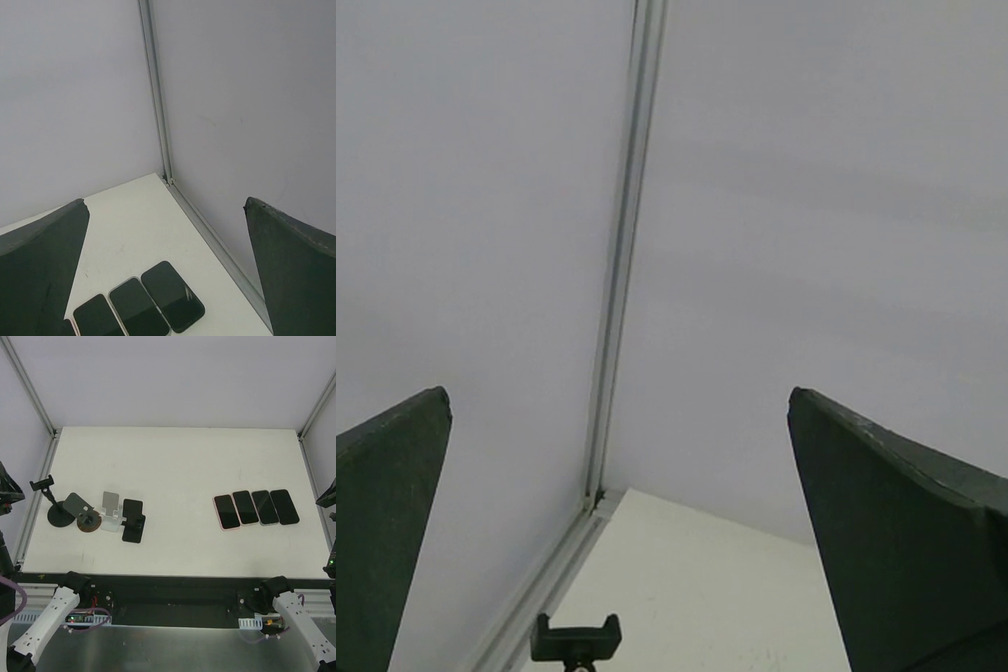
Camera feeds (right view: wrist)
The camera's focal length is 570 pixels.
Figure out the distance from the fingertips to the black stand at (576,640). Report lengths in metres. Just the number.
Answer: 0.397
